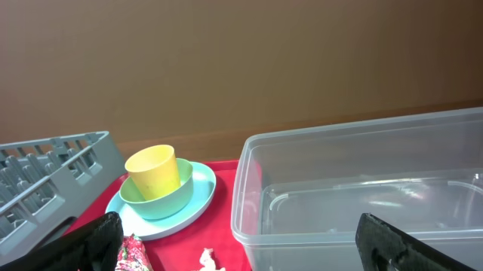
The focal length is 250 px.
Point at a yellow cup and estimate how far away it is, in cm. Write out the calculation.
Position in the image: (152, 166)
Opposite edges: (133, 180), (176, 164)
Span in the image = √((176 − 133)² + (180 − 164)²) = 46 px
Physical span ≈ 6.3 cm
Distance from the camera = focal length × physical span ÷ span in the image = 250 × 6.3 ÷ 46 = 34.2 cm
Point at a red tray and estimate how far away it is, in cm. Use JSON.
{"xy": [175, 251], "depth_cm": 31.7}
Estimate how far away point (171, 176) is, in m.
0.36
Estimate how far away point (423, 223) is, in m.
0.28
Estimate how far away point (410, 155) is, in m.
0.33
